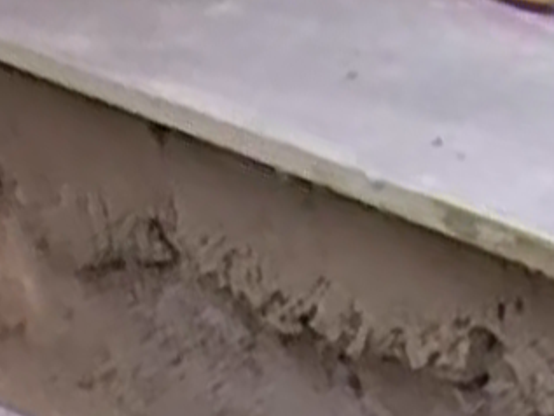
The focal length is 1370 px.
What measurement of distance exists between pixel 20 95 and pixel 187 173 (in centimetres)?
9.0

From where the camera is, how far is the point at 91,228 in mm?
498

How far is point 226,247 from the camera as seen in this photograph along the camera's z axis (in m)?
0.437

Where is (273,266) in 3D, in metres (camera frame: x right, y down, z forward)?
(-0.001, 0.018, 0.420)

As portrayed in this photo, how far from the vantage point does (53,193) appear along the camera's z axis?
0.512m

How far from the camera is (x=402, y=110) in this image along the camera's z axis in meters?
0.403

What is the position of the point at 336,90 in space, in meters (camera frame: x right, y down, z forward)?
(0.018, -0.035, 0.422)

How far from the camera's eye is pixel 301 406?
0.455 m

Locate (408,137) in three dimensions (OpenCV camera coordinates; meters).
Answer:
(0.036, -0.019, 0.383)

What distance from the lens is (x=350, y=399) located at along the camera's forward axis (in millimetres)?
435

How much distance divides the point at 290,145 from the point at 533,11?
0.512ft

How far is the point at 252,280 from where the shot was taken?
0.429 metres

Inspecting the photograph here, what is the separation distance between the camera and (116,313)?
513 mm

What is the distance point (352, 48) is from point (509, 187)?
0.121m

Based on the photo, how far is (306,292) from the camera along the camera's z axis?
1.349ft

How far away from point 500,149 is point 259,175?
7.1 centimetres

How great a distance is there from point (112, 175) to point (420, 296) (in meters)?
0.144
